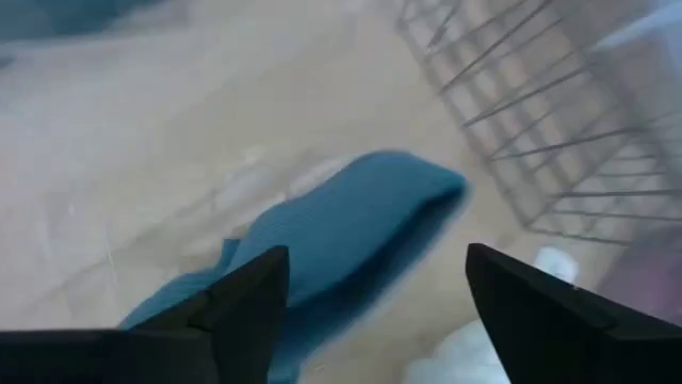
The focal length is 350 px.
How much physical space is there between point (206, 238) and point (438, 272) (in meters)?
0.147

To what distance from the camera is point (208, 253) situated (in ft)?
0.645

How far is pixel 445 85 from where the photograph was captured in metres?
0.248

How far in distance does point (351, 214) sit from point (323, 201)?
0.063ft

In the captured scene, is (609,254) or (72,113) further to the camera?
(609,254)

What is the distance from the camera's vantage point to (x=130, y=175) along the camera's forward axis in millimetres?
192

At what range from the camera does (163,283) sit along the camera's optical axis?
0.189m

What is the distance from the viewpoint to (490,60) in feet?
0.856

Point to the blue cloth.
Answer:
[352, 225]

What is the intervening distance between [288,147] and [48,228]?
134 mm

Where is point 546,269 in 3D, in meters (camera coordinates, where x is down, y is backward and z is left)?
(0.053, -0.247, -0.146)

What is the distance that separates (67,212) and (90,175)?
0.022 metres

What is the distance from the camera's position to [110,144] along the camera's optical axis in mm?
191

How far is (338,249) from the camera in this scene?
0.207 meters

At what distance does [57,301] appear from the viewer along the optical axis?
0.579ft

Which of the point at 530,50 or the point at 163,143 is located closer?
the point at 163,143

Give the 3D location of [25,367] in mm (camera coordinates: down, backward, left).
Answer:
(18, -36, 34)

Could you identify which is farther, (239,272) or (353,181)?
(353,181)
